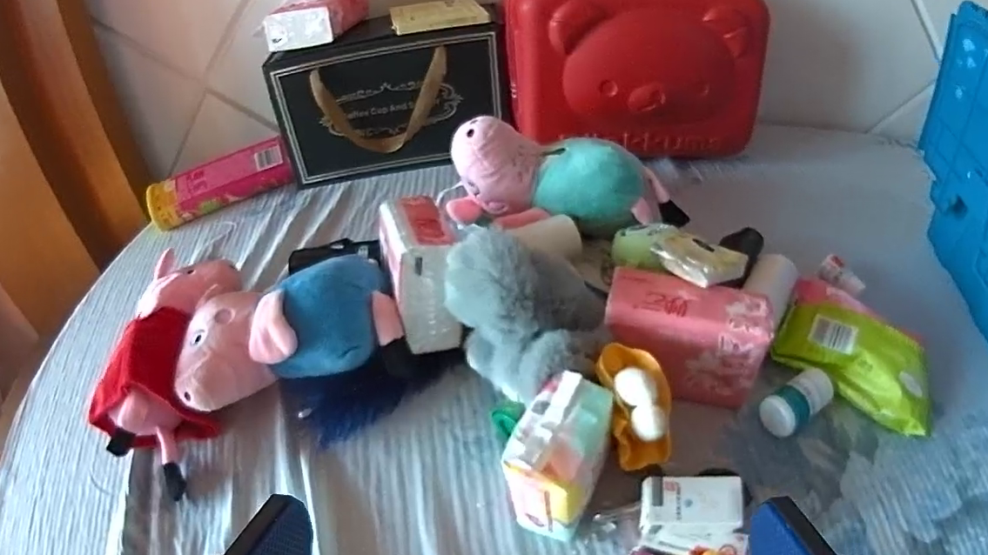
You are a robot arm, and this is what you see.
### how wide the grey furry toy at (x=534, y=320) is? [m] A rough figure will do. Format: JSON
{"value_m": 0.11}

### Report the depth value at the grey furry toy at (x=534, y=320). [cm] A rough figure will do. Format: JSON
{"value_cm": 34}

